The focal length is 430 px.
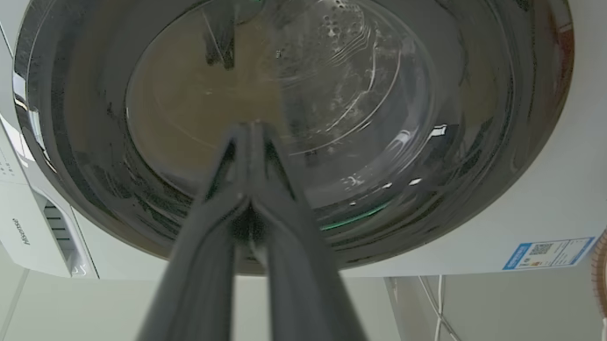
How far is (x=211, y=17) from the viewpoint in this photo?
355 millimetres

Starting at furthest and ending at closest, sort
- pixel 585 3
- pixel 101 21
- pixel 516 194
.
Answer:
pixel 516 194 > pixel 585 3 > pixel 101 21

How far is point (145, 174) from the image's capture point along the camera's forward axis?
1.499 ft

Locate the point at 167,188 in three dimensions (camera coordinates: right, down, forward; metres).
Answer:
(-0.156, 0.021, 0.484)

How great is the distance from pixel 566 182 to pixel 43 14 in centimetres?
59.7

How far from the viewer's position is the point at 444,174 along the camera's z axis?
486mm

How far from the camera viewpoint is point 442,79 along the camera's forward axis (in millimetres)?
404

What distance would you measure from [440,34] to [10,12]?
1.242ft

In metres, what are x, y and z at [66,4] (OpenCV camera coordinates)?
(-0.176, -0.122, 0.289)

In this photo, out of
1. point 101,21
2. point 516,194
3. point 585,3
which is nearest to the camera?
point 101,21

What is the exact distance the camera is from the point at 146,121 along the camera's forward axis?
427 mm

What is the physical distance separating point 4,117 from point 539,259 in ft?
2.381

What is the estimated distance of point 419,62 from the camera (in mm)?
401

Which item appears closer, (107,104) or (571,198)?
(107,104)

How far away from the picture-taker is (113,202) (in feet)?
1.495

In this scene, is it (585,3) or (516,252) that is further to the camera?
(516,252)

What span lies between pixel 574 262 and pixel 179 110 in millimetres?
618

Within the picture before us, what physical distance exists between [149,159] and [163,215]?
69mm

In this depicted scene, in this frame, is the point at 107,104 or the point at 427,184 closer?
the point at 107,104

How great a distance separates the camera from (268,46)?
42.6 cm

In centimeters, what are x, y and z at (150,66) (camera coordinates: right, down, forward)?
(-14.0, -9.5, 37.4)

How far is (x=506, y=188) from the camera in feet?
1.599

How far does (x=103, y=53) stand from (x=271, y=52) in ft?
0.554
